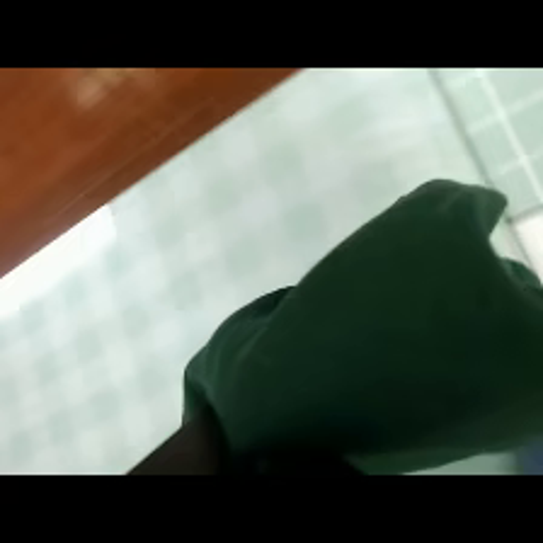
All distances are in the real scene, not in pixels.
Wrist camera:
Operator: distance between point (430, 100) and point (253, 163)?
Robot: 18.9 centimetres
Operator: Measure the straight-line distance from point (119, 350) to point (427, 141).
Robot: 41.4 centimetres
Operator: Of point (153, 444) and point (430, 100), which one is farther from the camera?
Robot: point (153, 444)
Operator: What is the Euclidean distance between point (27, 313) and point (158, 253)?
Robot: 22.2 centimetres
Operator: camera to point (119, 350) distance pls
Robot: 67.7 centimetres
